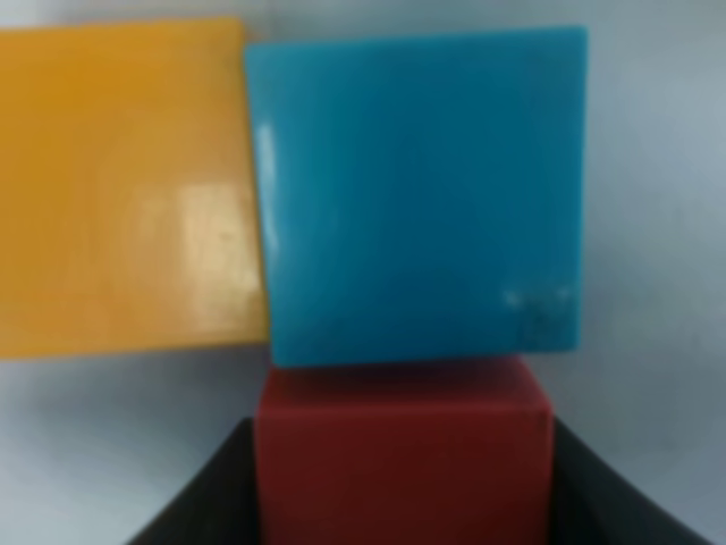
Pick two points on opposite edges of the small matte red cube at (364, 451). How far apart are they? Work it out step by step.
Real span ≈ 4.4 cm
Opposite edges: (255, 451), (551, 451)
Span in pixels = 551 - 255 = 296 px
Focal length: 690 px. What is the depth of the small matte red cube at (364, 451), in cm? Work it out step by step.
Distance from the camera = focal length * real span / span in pixels = 690 * 4.4 / 296 = 10.3 cm
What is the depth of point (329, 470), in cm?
10.3
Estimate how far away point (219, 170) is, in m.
0.097
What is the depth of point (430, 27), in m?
0.116
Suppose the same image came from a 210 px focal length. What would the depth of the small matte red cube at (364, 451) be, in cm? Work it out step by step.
Distance from the camera = focal length * real span / span in pixels = 210 * 4.4 / 296 = 3.1 cm
